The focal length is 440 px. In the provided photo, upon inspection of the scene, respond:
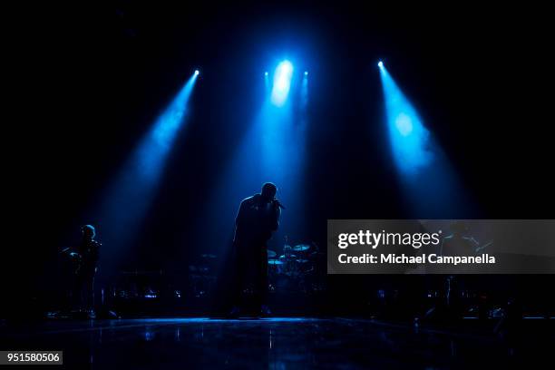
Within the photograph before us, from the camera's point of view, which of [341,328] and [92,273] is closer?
[341,328]

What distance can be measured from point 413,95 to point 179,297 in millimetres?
8207

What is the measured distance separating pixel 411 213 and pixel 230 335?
31.4 ft

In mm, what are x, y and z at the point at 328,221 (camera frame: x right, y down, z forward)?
(1413, 1013, 12078)

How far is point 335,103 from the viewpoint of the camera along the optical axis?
41.2 feet

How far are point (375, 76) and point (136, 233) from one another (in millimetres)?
8096

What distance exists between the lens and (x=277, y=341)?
3109 mm

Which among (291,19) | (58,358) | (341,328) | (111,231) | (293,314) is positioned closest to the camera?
(58,358)

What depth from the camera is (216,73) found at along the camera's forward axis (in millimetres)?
12266

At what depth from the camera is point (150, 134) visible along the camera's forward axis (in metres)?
12.4

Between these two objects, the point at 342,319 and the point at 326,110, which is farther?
the point at 326,110

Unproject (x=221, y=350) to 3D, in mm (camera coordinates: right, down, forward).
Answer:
(-325, 964, 2551)

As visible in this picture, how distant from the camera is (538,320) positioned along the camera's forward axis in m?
7.14

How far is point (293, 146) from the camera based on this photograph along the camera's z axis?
13.0 meters

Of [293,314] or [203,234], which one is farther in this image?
[203,234]

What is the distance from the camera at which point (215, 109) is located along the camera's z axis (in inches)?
500

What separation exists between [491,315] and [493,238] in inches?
118

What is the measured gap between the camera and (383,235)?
10930 mm

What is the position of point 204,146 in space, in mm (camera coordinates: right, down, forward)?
(-2112, -1115, 12664)

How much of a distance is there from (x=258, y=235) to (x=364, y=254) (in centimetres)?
445

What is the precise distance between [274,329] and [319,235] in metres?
8.35

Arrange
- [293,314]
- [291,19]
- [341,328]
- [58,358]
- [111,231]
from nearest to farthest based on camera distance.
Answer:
1. [58,358]
2. [341,328]
3. [293,314]
4. [291,19]
5. [111,231]

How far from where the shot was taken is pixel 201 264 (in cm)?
1080
